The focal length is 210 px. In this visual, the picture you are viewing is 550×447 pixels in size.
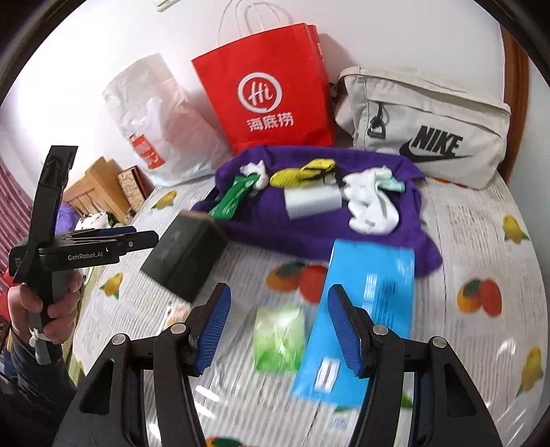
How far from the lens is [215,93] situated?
343 mm

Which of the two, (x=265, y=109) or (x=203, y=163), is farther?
(x=203, y=163)

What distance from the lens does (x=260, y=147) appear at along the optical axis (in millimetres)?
416

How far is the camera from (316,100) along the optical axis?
1.048 feet

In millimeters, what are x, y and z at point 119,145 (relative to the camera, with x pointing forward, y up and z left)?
(641, 371, 672)

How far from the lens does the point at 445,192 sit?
279 millimetres

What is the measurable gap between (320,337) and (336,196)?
196 millimetres

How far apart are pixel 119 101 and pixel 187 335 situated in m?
0.474

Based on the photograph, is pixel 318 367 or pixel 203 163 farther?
pixel 203 163

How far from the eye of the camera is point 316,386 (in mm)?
133

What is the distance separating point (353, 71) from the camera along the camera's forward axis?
0.253 meters

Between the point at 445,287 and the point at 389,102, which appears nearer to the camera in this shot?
the point at 445,287

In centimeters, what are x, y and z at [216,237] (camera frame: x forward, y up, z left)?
(29.7, -0.4, 9.1)

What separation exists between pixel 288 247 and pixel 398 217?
0.508ft

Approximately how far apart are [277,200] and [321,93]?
0.210 meters

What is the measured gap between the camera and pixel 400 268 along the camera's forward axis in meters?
0.172

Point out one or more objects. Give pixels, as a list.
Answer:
- purple towel (309,230)

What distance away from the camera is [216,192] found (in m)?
0.375
